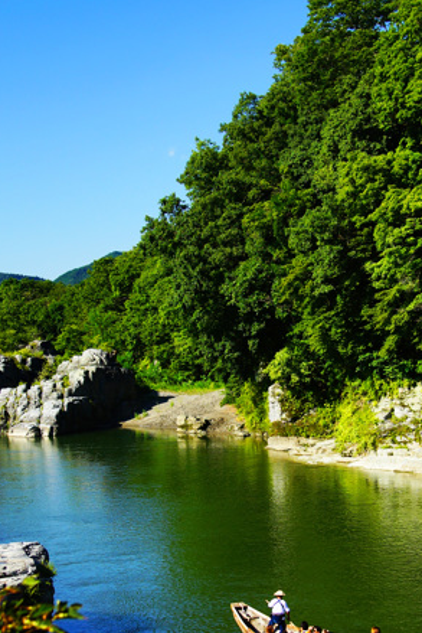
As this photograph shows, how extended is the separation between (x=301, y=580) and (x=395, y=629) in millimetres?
4582

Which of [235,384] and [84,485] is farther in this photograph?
[235,384]

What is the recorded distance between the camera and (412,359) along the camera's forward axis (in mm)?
41675

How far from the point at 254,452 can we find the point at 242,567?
2525 cm

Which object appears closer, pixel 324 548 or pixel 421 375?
pixel 324 548

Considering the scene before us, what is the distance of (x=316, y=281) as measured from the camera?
4330 cm

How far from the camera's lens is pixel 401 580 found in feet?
73.4

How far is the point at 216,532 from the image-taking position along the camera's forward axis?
29.6 metres

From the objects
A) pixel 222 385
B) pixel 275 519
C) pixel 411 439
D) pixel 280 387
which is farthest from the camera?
pixel 222 385

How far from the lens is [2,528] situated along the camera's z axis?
104 feet

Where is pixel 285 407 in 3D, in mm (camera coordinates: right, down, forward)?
(4856, 5918, 50671)

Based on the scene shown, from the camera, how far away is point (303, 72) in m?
52.3

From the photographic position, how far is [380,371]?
1710 inches

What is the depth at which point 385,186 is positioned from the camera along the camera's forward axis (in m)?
39.9

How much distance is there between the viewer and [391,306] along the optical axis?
40.9m

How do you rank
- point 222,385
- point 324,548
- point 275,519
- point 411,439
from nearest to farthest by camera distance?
point 324,548 < point 275,519 < point 411,439 < point 222,385

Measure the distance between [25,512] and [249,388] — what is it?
24.9 m

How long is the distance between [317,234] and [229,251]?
38.3 feet

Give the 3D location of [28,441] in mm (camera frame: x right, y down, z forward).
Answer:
(-14418, 10014, 62526)

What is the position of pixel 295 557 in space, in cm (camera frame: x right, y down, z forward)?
(283, 799, 2549)

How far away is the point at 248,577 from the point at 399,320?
1937 cm

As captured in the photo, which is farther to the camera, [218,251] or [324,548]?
[218,251]

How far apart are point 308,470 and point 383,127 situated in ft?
58.8
